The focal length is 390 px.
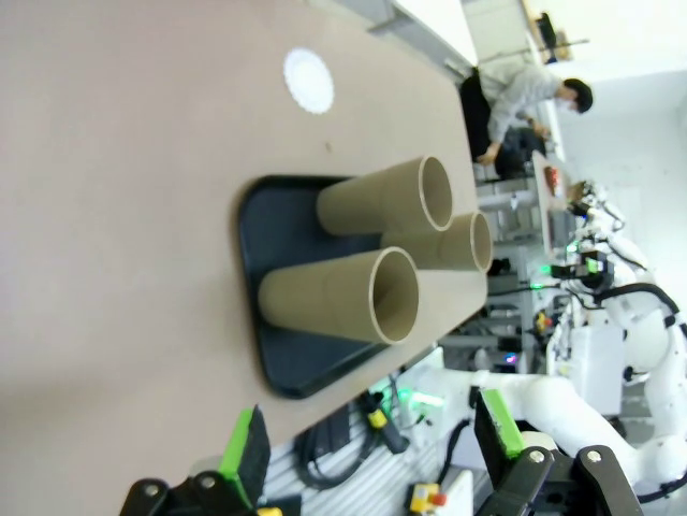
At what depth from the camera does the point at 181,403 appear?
341 millimetres

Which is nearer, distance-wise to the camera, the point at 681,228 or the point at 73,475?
the point at 73,475

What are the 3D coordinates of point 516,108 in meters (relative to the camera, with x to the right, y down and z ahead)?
(1.046, -0.940, 2.071)

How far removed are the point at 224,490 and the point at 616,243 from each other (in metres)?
2.302

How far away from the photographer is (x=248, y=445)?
0.102 metres

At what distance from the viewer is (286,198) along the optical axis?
462 millimetres

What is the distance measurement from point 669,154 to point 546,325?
339.9 centimetres

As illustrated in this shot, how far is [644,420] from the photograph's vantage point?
3.234 meters

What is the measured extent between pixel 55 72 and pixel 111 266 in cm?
18.7

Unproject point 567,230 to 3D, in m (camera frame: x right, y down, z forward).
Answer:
(1.328, -0.201, 2.056)

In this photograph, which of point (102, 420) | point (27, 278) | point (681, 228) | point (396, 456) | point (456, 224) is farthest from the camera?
point (681, 228)

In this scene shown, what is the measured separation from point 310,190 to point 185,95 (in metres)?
0.201

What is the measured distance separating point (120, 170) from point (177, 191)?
63 mm

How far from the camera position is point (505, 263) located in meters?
2.325

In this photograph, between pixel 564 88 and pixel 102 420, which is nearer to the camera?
pixel 102 420

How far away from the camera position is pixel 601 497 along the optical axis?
0.207ft

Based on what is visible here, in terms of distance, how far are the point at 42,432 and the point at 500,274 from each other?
2.428 metres

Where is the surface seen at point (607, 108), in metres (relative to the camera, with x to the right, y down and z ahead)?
(3.282, -1.942, 3.806)

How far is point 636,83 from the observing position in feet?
10.088

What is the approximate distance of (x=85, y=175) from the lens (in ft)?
0.923

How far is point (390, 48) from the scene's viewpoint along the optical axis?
27.37 inches

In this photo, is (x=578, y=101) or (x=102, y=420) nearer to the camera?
(x=102, y=420)

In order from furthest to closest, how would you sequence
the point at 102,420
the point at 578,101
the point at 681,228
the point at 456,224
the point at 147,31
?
the point at 681,228
the point at 578,101
the point at 456,224
the point at 147,31
the point at 102,420
